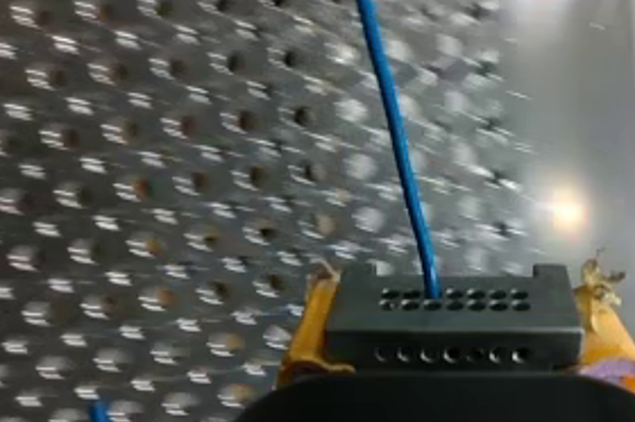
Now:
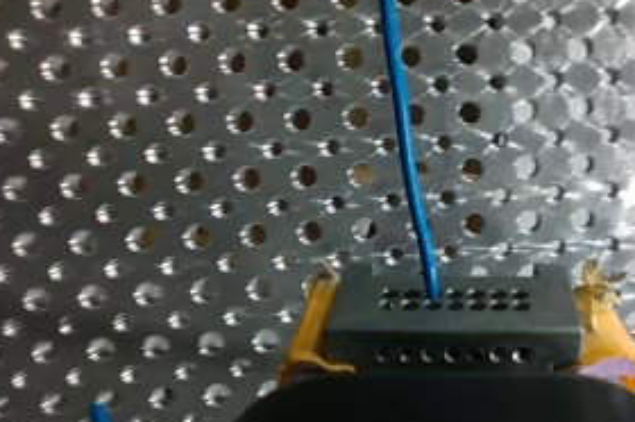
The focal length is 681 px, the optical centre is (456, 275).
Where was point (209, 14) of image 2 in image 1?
out of view
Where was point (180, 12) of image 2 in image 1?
out of view
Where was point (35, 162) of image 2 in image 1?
out of view
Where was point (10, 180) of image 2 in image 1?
out of view
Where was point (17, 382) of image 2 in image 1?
out of view
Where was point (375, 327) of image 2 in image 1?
on the gripper
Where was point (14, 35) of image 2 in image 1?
out of view
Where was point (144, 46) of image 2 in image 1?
out of view
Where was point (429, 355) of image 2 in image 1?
on the gripper
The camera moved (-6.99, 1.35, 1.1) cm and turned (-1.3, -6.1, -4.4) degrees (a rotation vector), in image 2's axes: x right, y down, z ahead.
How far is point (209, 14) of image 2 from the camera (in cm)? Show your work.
Same point in image 1: out of view, so can't triangulate
Estimated depth: about 23.8 cm
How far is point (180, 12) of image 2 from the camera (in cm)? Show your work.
Same point in image 1: out of view, so can't triangulate
Estimated depth: about 23.8 cm
